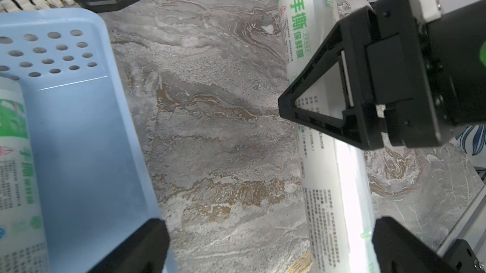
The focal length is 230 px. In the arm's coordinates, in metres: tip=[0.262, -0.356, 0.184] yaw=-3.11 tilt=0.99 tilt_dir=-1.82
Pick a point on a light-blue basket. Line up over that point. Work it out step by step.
Light-blue basket: pixel (48, 48)
Spot straight below the gripper: (208, 230)
Error right in the image ~ -0.161 m
Error up in the image ~ 0.133 m
Image right, in the arm's axes = (cos(yaw), sin(yaw)) = (cos(-3.11), sin(-3.11)) = (-1.000, -0.032)
Image up, in the arm's axes = (-sin(yaw), cos(yaw)) = (0.032, -1.000)
Move = error right * image right + error up * image up = -0.161 * (-1.000, -0.032) + 0.133 * (0.032, -1.000) = (0.165, -0.128) m
Goal = tip + move = (0.262, -0.356) + (0.165, -0.128) = (0.427, -0.484) m
Length of the move = sqrt(0.165**2 + (-0.128)**2) = 0.209 m
Lined up before moving (within 0.02 m)? 0.209 >= 0.02, so no
